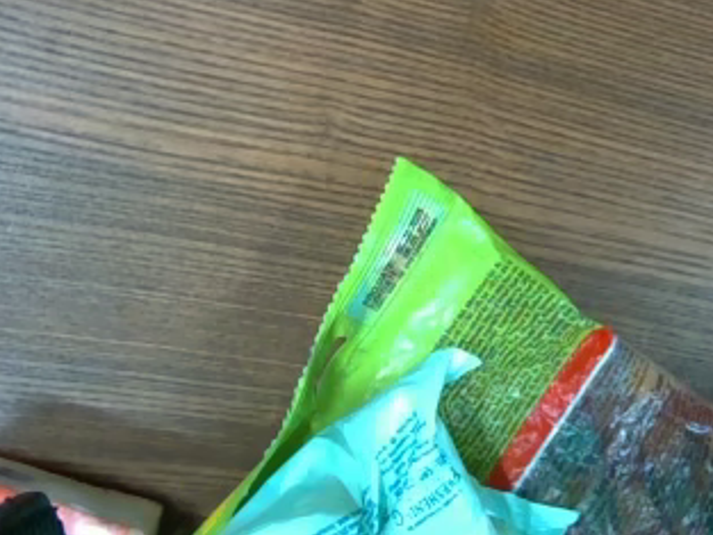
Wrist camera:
Prompt: quick q: the point at (686, 379) farther from cam than the point at (363, 292)? Return a boolean.
Response: True

Prompt: quick q: the point at (390, 501) farther from cam than the point at (46, 415)? Return a boolean.
Response: False

Prompt: Would you say the point at (140, 108) lies more than 10 cm from where the camera is? Return a boolean.
Response: True

Prompt: Estimate the distance from the camera to the point at (329, 146). [centimeters] A rough figure will do. Tell me briefly.
Response: The camera is 22 cm from the point at (329, 146).

Prompt: distance between the point at (363, 292) and the point at (329, 146)? [centimeters] A rough figure will do. Tell me briefly.
Response: approx 5 cm

Prompt: depth from camera for the point at (44, 456)
[centimeters] A rough figure will do. Tell me briefly.
Response: Looks like 22 cm.

